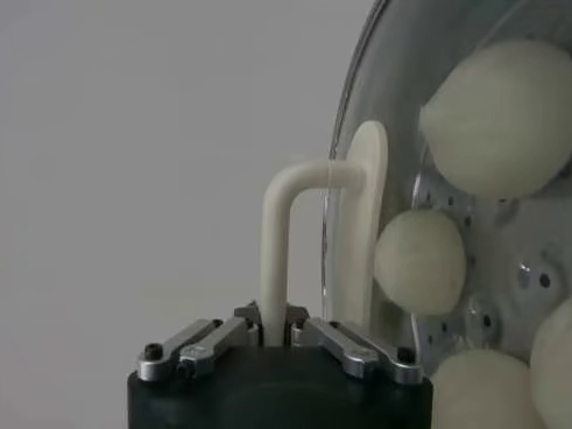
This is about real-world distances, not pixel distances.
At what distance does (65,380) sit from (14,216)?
0.806 ft

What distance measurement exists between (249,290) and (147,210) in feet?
0.596

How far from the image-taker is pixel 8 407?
0.521 metres

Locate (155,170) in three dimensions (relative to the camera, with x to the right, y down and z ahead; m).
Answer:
(-0.177, -0.059, 0.506)

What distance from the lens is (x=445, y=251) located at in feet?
0.850

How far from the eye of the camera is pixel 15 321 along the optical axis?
507 millimetres

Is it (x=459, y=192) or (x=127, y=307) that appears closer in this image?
(x=459, y=192)

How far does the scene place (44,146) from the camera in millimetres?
484

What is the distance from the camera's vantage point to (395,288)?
0.264 meters

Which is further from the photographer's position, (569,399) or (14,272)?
(14,272)

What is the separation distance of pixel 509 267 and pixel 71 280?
1.686 ft

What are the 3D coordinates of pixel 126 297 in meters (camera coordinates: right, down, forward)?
(-0.225, 0.117, 0.521)

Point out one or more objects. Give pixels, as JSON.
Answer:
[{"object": "glass lid", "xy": [343, 128]}]

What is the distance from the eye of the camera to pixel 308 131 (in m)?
0.520

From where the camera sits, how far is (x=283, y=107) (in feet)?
1.692

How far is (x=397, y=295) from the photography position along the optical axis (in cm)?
26.4

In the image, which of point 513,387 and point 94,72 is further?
point 94,72

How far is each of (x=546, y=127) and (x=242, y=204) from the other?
39.0cm
